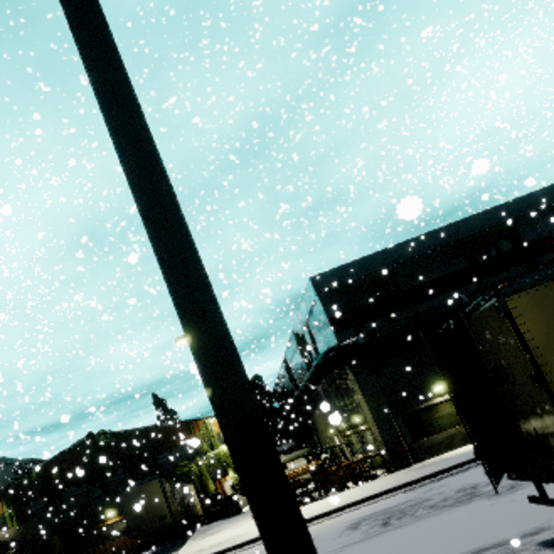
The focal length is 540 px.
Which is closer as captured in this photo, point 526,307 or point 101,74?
point 101,74

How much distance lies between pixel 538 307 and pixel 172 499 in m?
26.5

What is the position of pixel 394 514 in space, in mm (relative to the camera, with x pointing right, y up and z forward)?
(3554, -7413, 16543)

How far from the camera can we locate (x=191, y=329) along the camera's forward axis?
2.19m

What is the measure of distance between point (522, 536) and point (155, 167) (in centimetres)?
1056

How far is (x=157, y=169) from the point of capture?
2.44m

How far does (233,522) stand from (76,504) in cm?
1918

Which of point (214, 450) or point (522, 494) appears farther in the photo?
point (214, 450)

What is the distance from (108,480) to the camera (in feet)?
138

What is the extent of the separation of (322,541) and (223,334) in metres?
16.0

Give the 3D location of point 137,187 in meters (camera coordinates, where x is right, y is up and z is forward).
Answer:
(-0.63, 0.38, 2.40)

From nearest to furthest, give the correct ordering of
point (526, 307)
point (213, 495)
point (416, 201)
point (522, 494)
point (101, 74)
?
1. point (101, 74)
2. point (416, 201)
3. point (526, 307)
4. point (522, 494)
5. point (213, 495)

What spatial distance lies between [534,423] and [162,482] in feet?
79.7

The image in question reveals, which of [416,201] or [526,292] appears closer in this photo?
[416,201]

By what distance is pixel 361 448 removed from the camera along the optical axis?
34.2 metres

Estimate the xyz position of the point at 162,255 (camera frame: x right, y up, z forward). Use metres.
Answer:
(-0.50, 0.08, 2.30)

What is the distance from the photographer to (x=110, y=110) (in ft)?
8.29

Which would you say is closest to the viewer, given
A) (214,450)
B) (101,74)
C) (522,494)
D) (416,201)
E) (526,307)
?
(101,74)

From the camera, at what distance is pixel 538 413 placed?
804 cm

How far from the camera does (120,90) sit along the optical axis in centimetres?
256

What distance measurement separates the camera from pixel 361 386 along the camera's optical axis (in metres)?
28.4

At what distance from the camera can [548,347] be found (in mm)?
7823

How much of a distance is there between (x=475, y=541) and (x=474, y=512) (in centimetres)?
273
